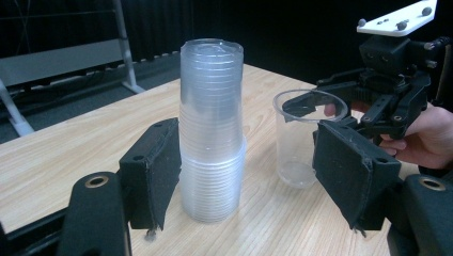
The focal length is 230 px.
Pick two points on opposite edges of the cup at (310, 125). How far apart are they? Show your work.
True span ~ 10.6 cm
Edge pixels: (310, 90), (310, 186)
Span in pixels = 186 - 90 = 96 px
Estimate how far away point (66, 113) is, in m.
1.531
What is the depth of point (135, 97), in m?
0.496
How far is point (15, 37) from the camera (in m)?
1.407
